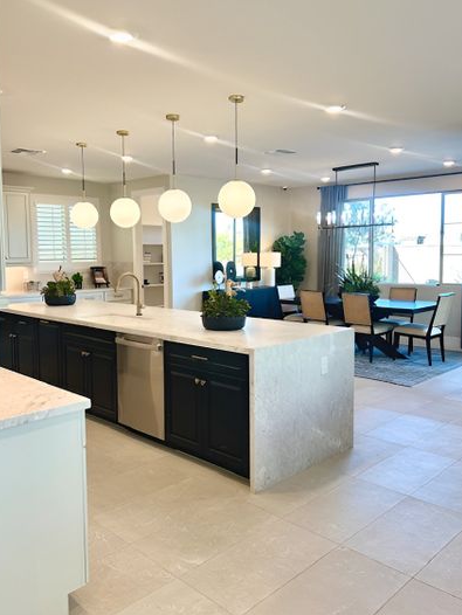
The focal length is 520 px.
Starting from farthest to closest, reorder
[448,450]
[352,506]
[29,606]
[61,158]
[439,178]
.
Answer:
1. [439,178]
2. [61,158]
3. [448,450]
4. [352,506]
5. [29,606]

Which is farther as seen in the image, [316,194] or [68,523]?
[316,194]

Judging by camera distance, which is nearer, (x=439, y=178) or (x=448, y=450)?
(x=448, y=450)

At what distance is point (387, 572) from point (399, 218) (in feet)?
22.7

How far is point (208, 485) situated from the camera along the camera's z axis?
330 centimetres

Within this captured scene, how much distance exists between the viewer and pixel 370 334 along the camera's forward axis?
678 centimetres

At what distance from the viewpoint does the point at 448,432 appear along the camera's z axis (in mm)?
4288

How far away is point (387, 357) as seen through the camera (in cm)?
721

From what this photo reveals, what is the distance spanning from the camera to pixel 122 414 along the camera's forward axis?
13.9 ft

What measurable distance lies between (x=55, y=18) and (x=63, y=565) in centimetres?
260

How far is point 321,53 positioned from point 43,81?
1.94 meters

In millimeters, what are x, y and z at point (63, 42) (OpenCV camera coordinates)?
(-971, -1538, 2941)

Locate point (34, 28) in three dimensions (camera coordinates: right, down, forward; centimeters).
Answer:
(-107, -152, 276)

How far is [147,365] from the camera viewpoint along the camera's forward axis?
3.90 metres

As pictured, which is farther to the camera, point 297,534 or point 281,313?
point 281,313

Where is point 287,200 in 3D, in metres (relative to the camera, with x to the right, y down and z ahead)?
(1.07, -2.05, 9.87)

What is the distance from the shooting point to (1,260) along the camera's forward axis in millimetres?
2220

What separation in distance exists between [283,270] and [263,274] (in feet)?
1.21

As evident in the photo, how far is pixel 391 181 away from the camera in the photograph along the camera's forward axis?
844 centimetres

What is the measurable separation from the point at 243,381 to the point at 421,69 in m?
2.35

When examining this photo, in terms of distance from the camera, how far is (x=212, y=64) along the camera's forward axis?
10.7 feet

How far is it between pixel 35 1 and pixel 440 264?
7072 millimetres

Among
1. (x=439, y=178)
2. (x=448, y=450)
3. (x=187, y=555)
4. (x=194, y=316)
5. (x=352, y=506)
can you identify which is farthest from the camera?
(x=439, y=178)
